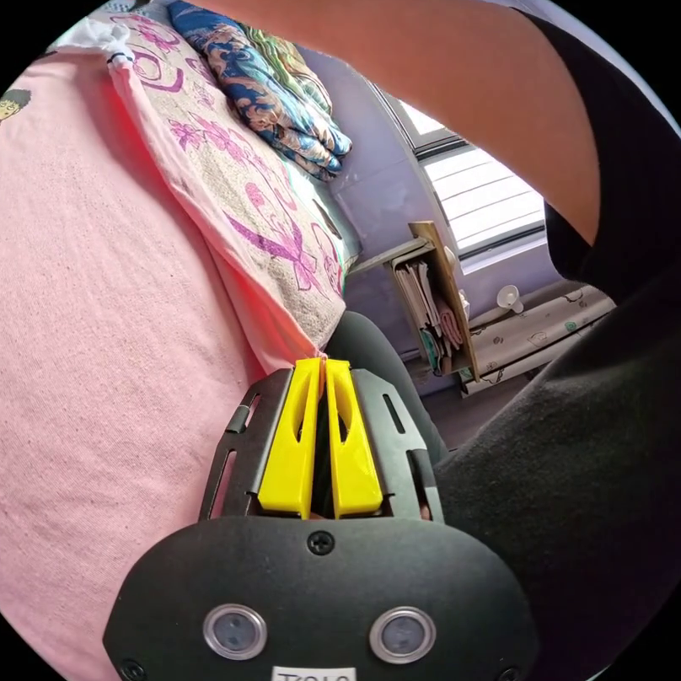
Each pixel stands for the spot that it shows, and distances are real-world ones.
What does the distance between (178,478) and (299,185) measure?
79.8 centimetres

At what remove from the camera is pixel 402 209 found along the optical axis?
3.701 feet

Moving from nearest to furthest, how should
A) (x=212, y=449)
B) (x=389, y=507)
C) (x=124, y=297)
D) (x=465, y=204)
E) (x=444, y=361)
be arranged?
(x=389, y=507), (x=124, y=297), (x=212, y=449), (x=444, y=361), (x=465, y=204)

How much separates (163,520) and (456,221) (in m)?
1.753

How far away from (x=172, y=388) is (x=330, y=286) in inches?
13.91

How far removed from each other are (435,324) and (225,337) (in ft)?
2.980

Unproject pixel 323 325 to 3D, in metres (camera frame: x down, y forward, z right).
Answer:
(-0.020, 0.318, -0.023)

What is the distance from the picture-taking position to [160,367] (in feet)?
0.286

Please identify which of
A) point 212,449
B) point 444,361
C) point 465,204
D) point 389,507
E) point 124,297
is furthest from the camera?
point 465,204

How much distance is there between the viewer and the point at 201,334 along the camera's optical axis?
0.120 meters

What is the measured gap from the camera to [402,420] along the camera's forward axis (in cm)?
8.5

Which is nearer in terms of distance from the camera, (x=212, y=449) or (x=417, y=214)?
(x=212, y=449)

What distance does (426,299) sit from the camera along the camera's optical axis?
2.867 feet

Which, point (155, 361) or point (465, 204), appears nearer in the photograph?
point (155, 361)

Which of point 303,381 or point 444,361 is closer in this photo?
point 303,381

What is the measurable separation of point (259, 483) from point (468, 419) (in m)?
1.414

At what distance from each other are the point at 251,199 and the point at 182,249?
0.184 m

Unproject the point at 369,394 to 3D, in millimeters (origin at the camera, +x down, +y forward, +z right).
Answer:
(22, 96, 12)

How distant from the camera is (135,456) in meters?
0.062

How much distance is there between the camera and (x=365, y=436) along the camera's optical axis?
0.078 m

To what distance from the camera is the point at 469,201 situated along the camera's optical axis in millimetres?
1273

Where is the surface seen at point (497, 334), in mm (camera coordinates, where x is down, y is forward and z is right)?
(-53, 1229, 919)

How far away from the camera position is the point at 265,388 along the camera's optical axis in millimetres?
98
